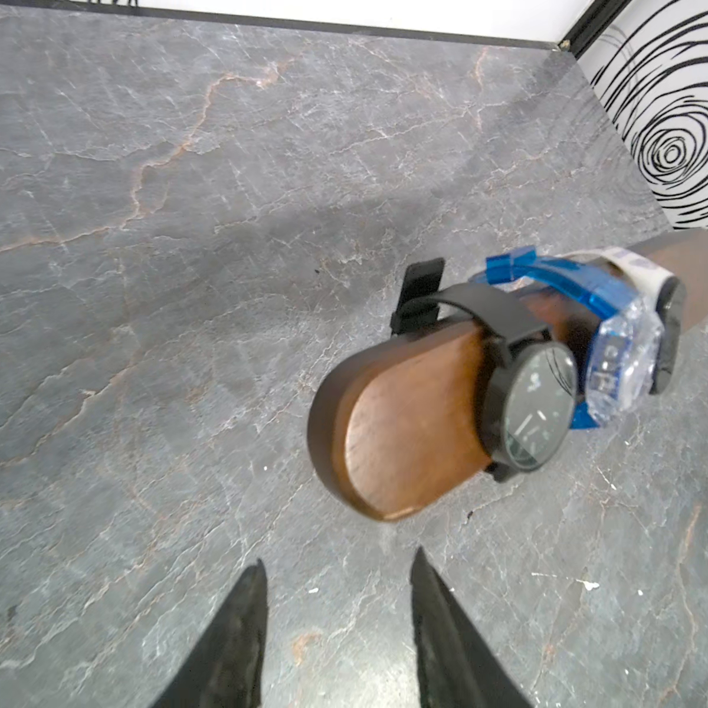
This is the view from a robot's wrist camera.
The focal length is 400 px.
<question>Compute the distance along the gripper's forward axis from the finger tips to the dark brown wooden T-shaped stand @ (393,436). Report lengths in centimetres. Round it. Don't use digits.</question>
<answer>three centimetres</answer>
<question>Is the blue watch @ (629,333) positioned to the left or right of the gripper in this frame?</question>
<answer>right</answer>
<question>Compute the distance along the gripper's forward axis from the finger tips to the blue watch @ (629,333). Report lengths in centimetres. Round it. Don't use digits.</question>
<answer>six centimetres</answer>
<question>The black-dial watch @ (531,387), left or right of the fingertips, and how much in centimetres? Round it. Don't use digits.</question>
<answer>six centimetres to the right</answer>
